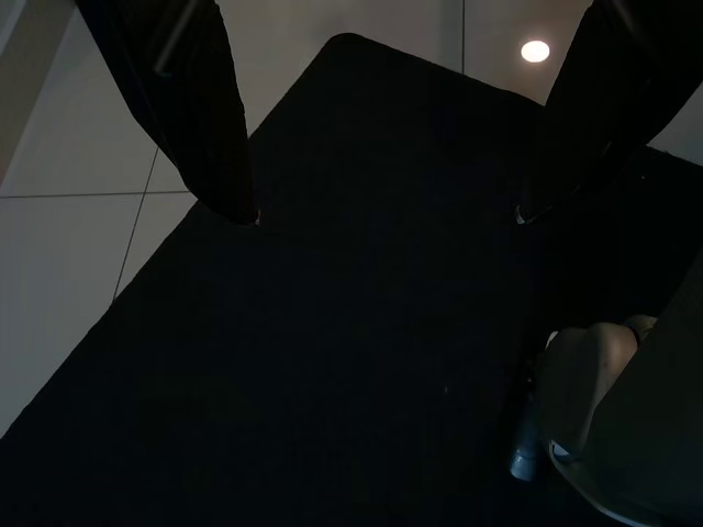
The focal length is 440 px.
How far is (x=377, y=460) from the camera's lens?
20.30 inches

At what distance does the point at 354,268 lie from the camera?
2.039ft

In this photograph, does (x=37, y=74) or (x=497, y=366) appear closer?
(x=497, y=366)

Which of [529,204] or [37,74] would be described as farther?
[37,74]

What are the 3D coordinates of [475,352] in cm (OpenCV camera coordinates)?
(15.3, 10.4, 54.9)

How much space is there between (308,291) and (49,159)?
604 millimetres

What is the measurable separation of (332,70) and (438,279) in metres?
0.460

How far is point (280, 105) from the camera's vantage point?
778 mm

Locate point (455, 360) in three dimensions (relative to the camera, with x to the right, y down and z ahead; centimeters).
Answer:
(12.8, 11.3, 54.9)

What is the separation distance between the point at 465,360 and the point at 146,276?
1.626ft

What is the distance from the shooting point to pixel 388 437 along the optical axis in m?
0.524

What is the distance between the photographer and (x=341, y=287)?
61.3 cm

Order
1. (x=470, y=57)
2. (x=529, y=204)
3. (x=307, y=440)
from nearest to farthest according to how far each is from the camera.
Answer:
(x=529, y=204), (x=307, y=440), (x=470, y=57)

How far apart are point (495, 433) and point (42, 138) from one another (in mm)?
957

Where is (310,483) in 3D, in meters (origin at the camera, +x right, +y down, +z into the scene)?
(-0.052, 0.254, 0.516)

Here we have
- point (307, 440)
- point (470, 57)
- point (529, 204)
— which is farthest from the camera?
point (470, 57)

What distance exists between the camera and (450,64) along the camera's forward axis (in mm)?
792

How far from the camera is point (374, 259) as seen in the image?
2.042 feet

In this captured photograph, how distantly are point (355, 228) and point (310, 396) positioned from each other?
24.8 cm

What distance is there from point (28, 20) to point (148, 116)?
1.116m

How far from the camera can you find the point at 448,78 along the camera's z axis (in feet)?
2.556

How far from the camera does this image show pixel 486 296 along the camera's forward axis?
0.577m

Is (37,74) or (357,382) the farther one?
(37,74)
